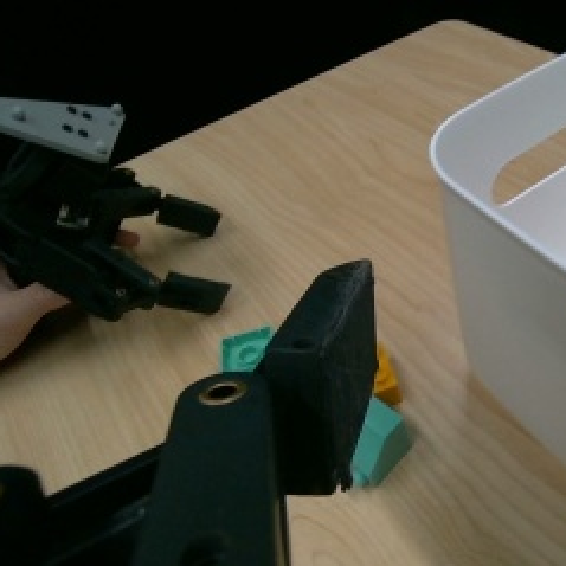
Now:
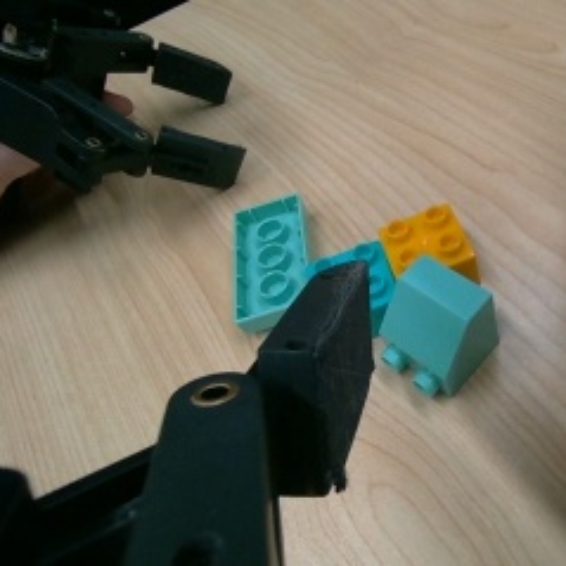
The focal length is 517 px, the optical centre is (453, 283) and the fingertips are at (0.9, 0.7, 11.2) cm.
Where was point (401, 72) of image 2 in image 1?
[355, 218]
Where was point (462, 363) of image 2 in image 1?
[384, 462]
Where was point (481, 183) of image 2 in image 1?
[409, 319]
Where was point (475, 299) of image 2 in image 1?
[391, 422]
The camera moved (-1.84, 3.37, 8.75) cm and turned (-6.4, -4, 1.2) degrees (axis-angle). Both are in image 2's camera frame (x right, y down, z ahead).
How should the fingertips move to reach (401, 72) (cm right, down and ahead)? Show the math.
Match in image 1: (355, 218)
Lens distortion: small
With the camera's turn undone = (355, 218) rotated by (6.4, 4, -1.2) degrees = (388, 161)
Shift in y = 161 − 72 = 89 px
Pixels from centre = 161 − 283 = -122 px
Depth = (focal length × move down − pixels from centre × move ahead) ÷ shift = (517 × 3.37 − (-122) × 8.75) ÷ 89 = (1742.29 − (-1067.5)) ÷ 89 = 2809.79 ÷ 89 = 31.6 cm
Right of the camera = (x − centre x) × depth ÷ focal length = (401 − 453) × 31.6 ÷ 517 = -3.2 cm
Down from the camera = (y − centre y) × depth ÷ focal length = (72 − 283) × 31.6 ÷ 517 = -12.9 cm
From the fingertips = (right, down, depth) − fingertips = (-3.2, -12.9, 31.6) − (0.9, 0.7, 11.2) = (-4.1, -13.6, 20.4) cm
Between the fingers? no
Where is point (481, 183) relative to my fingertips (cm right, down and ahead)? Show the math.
Match in image 1: (409, 319)
Lens distortion: small
With the camera's turn undone = (409, 319) rotated by (6.4, 4, -1.2) degrees = (445, 262)
Shift in y = 262 − 183 = 79 px
Pixels from centre = 262 − 283 = -21 px
Depth = (focal length × move down − pixels from centre × move ahead) ÷ shift = (517 × 3.37 − (-21) × 8.75) ÷ 79 = (1742.29 − (-183.75)) ÷ 79 = 1926.04 ÷ 79 = 24.4 cm
Right of the camera = (x − centre x) × depth ÷ focal length = (481 − 453) × 24.4 ÷ 517 = 1.3 cm
Down from the camera = (y − centre y) × depth ÷ focal length = (183 − 283) × 24.4 ÷ 517 = -4.7 cm
From the fingertips = (right, down, depth) − fingertips = (1.3, -4.7, 24.4) − (0.9, 0.7, 11.2) = (0.4, -5.4, 13.2) cm
Between the fingers? no
